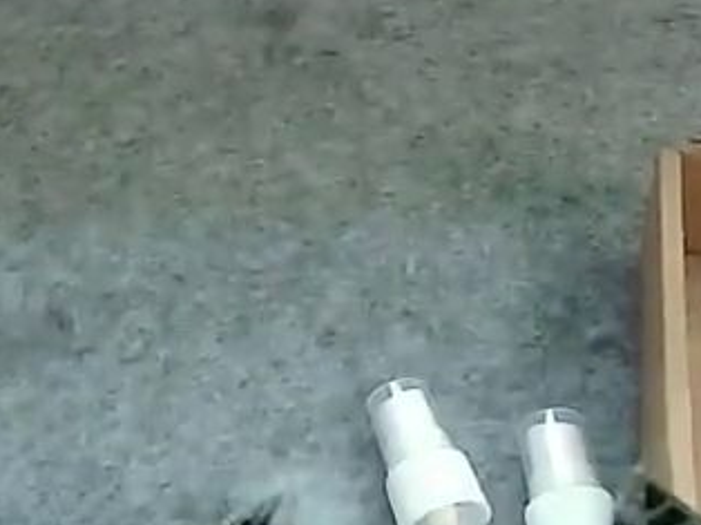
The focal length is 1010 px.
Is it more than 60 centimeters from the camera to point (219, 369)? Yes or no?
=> No.
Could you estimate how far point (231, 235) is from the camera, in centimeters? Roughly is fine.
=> 32 centimeters.
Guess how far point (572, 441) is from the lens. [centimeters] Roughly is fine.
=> 25 centimeters.
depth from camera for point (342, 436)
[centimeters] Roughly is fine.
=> 27 centimeters.
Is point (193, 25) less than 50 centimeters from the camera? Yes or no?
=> Yes.
